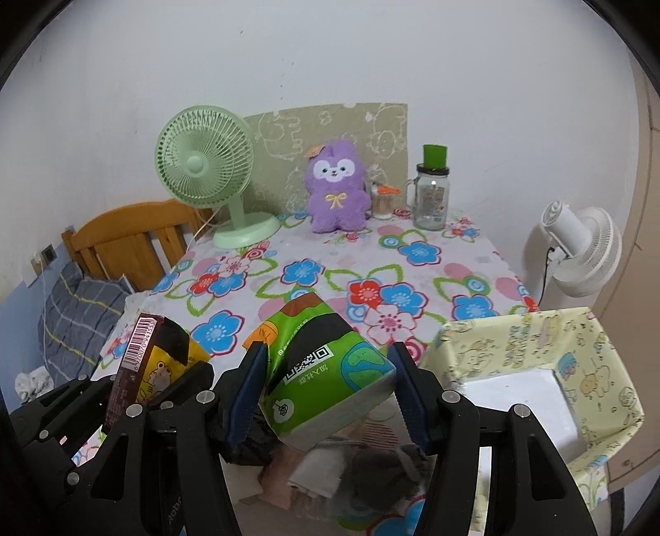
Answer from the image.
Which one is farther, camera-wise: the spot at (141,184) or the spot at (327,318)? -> spot at (141,184)
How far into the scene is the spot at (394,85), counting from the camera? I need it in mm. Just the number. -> 456
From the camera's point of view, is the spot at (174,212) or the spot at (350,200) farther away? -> spot at (174,212)
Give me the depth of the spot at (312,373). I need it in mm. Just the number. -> 96
